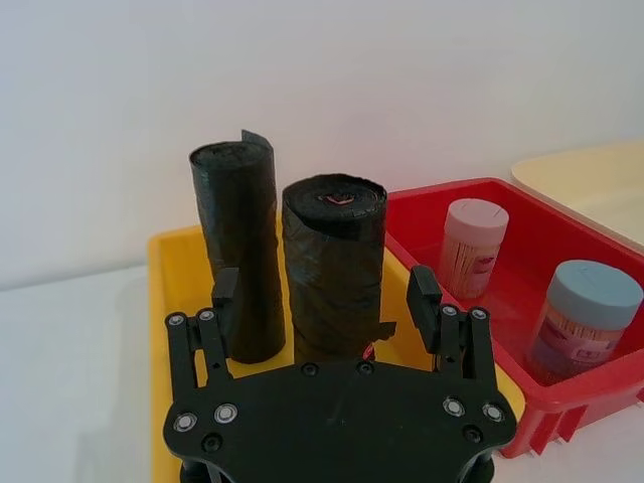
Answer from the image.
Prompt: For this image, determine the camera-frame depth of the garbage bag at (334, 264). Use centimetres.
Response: 18.2

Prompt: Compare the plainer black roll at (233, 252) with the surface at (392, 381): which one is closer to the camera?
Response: surface at (392, 381)

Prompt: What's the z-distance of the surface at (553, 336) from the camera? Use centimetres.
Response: 26.6

